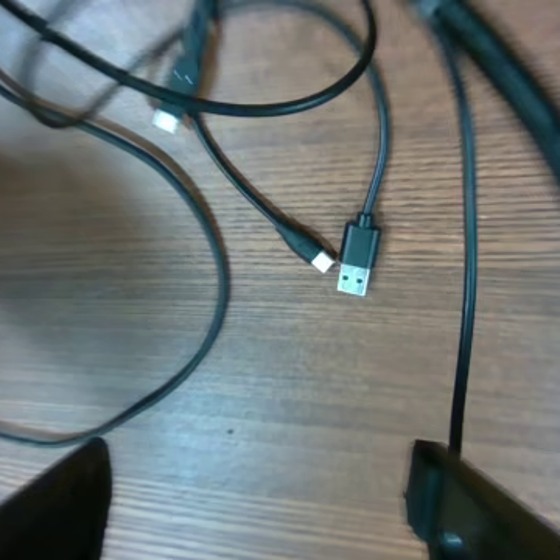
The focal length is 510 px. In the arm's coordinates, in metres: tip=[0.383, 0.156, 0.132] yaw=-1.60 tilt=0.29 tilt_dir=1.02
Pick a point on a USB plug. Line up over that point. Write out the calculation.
USB plug: pixel (360, 246)
Spot straight below the gripper: (344, 275)
Error right in the picture ≈ 0.006 m
Error up in the picture ≈ 0.014 m
Picture right, in the arm's axes = (cos(yaw), sin(yaw)) = (cos(-1.60), sin(-1.60)) = (-0.029, -1.000)
Picture up, in the arm's axes = (-sin(yaw), cos(yaw)) = (1.000, -0.029)
Move = error right × picture right + error up × picture up = 0.006 × (-0.029, -1.000) + 0.014 × (1.000, -0.029) = (0.014, -0.006) m
New position = tip + move = (0.383, 0.156) + (0.014, -0.006) = (0.397, 0.150) m
Distance to move = √(0.014² + (-0.006)²) = 0.015 m
Already lined up (within 0.02 m)? 0.015 < 0.02, so yes
